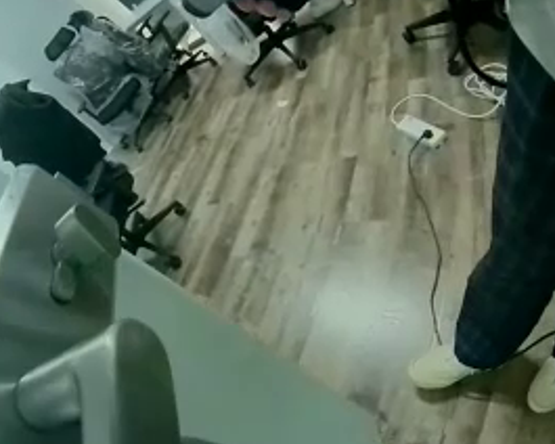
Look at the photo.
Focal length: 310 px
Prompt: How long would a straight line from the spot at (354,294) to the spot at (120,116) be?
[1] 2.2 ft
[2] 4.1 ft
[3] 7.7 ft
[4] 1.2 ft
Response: 3

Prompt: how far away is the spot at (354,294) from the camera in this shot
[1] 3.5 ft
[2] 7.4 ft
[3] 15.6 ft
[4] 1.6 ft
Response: 1

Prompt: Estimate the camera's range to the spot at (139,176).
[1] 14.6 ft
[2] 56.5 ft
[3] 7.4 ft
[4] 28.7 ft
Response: 3

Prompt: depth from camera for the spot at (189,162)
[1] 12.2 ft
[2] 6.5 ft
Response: 2

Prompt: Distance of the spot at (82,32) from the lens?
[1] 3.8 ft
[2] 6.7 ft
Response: 2

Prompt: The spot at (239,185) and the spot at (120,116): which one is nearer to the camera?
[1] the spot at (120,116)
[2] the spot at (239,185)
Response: 2

